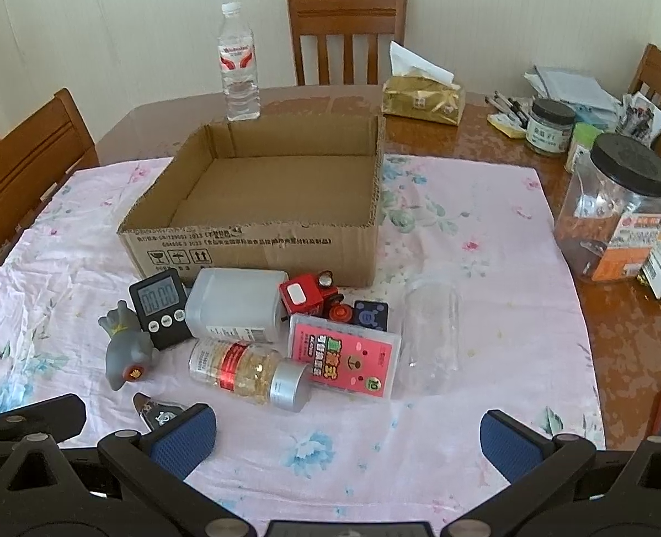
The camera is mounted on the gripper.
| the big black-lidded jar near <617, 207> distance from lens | 31 cm. |
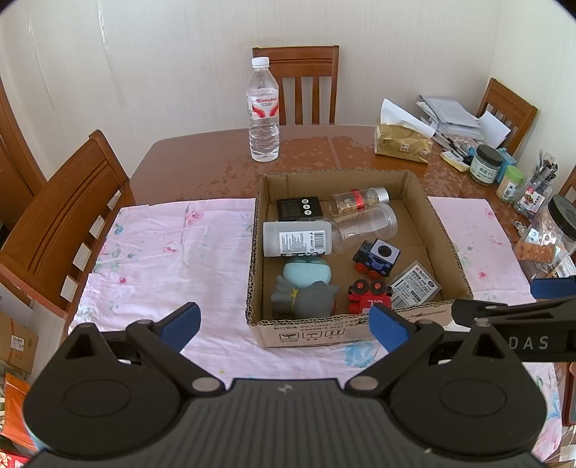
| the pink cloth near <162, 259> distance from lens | 39 cm. |
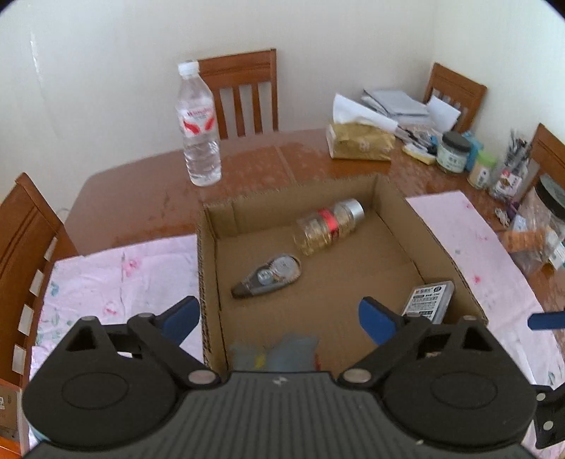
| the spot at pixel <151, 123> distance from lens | 103 cm. |
